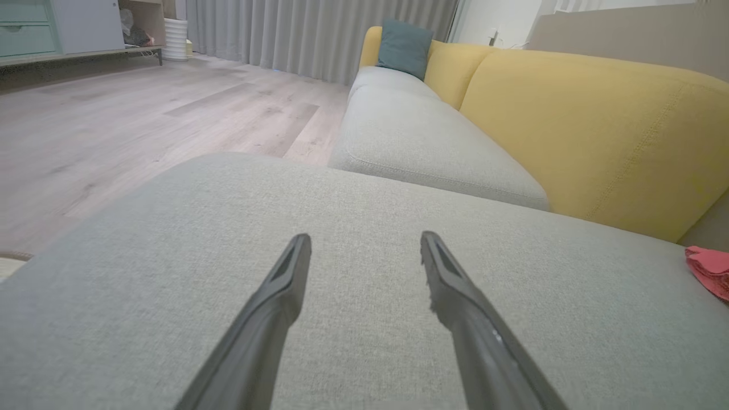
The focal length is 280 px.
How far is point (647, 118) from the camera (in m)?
0.54
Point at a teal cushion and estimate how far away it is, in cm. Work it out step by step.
Position in the image: (406, 39)
Opposite edges: (381, 44), (427, 54)
Size in pixels = sqrt((427 - 381)^2 + (54 - 44)^2) = 47 px
Real size: about 42.6 cm
Depth = focal length * real size / size in pixels = 280 * 42.6 / 47 = 253.8 cm
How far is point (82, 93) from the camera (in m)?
1.51
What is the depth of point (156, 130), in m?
1.30
